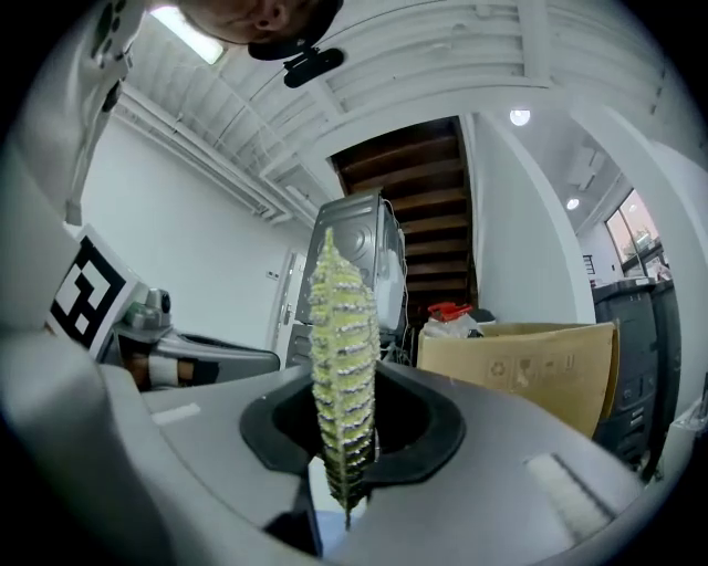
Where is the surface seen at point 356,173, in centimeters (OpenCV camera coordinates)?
(-1.3, -109.2, 155.9)

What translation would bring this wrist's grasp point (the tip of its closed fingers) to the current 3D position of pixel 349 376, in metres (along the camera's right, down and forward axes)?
(0.003, -0.010, -0.040)

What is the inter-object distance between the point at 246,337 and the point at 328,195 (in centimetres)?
210.4

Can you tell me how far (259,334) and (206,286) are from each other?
953mm

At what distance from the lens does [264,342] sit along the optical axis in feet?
7.04

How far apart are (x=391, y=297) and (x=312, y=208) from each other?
176.0cm

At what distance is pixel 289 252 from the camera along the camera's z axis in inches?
102.24

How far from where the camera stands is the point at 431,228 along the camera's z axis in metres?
1.61

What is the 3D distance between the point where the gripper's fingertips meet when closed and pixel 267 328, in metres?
2.56

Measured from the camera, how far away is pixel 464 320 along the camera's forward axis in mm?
535

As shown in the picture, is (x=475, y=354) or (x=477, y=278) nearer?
(x=475, y=354)

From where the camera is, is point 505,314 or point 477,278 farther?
point 477,278

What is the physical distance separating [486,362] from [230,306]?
94.15 inches

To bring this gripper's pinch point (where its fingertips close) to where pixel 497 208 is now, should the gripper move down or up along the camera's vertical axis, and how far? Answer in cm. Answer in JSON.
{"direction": "up", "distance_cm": 58.8}

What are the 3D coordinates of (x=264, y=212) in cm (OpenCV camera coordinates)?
(-129.9, -92.1, 207.5)

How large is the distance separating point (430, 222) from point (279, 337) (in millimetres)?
2541

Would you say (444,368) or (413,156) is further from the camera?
(413,156)

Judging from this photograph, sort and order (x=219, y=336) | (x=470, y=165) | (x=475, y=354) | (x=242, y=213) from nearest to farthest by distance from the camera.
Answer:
(x=475, y=354), (x=470, y=165), (x=219, y=336), (x=242, y=213)

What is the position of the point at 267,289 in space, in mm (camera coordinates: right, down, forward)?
(-1313, 151, 2244)

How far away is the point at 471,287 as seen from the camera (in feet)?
6.11

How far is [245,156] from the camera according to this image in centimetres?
152.0

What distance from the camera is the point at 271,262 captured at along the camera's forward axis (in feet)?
7.61

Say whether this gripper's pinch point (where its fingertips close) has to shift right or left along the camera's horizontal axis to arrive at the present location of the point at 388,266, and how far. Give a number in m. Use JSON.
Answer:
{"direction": "right", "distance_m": 0.176}

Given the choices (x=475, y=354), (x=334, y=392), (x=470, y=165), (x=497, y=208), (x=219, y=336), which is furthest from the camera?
(x=219, y=336)

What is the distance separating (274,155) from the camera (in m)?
1.54

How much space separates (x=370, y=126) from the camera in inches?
41.44

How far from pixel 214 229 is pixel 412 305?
9.124 feet
